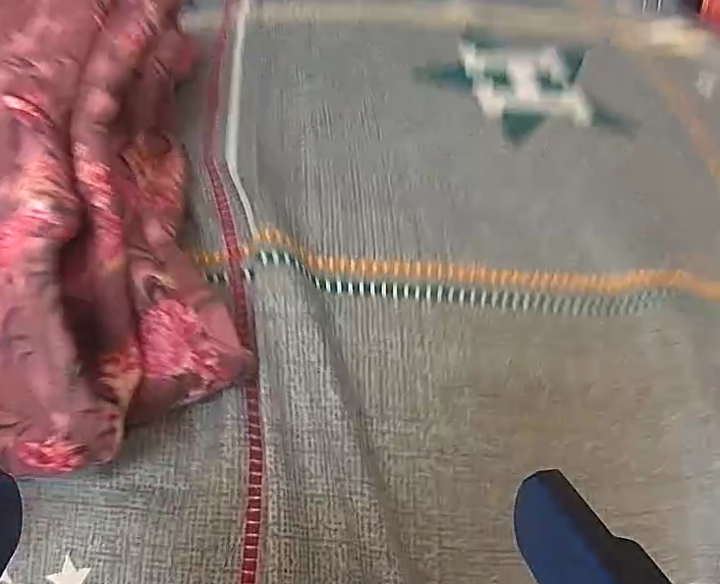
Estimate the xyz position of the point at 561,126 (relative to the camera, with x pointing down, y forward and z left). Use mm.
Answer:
(-72, 249, -91)

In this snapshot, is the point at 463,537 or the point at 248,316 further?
the point at 248,316

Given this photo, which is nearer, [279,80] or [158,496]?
[158,496]

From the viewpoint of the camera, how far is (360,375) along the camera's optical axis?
18.4 cm

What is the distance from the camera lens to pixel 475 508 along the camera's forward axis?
0.548 feet

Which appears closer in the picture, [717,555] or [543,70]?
[717,555]

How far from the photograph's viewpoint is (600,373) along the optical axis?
0.629 ft

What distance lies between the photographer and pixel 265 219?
0.215m

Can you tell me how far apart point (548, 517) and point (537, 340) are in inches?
4.33

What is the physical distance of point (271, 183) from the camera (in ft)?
0.744

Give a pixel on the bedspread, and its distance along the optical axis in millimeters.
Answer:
[450,411], 180 millimeters

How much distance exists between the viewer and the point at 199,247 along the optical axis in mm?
205

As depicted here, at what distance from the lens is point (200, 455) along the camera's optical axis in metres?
0.170

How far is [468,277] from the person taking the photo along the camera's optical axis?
206 mm

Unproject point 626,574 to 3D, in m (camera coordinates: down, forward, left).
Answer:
(0.038, 0.072, -0.038)

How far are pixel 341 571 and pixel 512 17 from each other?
29.1 centimetres

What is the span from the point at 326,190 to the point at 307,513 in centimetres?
11.8

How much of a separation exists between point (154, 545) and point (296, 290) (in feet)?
0.304
